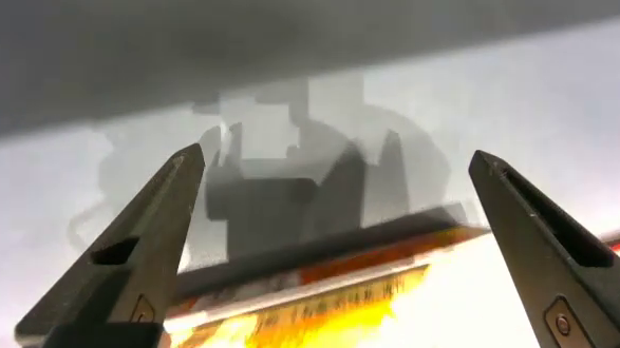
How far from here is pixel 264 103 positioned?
0.675 ft

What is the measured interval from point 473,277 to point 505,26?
0.535 ft

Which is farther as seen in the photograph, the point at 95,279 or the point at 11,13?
the point at 11,13

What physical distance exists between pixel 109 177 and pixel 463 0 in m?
0.244

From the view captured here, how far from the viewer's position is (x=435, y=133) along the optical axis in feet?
0.688

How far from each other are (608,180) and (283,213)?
20.1cm

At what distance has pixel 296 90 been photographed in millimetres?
209

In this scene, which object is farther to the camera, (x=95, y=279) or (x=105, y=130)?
(x=105, y=130)

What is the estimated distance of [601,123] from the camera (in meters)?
0.220

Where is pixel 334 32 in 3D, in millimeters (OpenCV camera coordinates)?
(15, -88, 217)

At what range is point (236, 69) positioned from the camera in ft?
0.683

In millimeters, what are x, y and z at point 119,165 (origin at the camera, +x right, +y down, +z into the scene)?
(-106, -5, 194)

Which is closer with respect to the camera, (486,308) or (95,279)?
(95,279)

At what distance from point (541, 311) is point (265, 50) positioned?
187 mm

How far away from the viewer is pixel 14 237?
0.183 metres

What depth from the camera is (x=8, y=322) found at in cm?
17.4

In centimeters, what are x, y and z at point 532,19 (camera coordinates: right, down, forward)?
(14.8, -10.3, 23.0)

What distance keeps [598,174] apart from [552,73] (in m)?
0.070

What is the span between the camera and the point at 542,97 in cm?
22.0

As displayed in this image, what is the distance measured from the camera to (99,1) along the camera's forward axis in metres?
0.210

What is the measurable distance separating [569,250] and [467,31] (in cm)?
18.1
